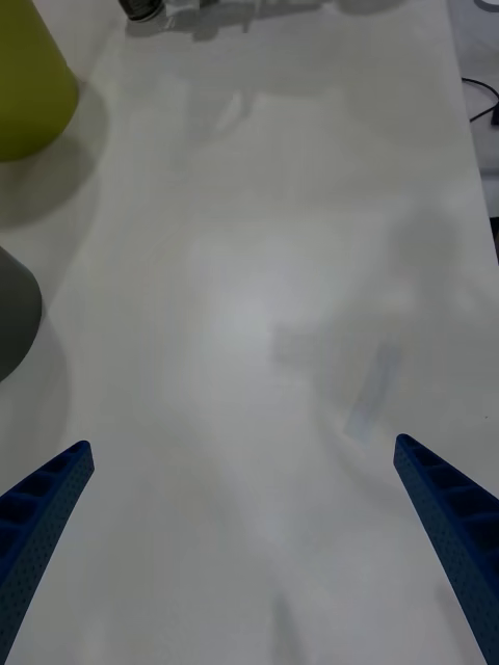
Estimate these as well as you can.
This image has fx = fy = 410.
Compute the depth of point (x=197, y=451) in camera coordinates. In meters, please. Somewhere near 0.345 meters.
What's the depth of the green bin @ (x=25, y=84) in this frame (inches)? About 16.9 inches.
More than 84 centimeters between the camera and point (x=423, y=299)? No.
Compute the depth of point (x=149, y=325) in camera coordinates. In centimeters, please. It's roughly 39.2 centimeters from the lens.
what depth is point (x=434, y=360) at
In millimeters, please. About 330 millimeters.
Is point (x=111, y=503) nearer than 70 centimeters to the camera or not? Yes.
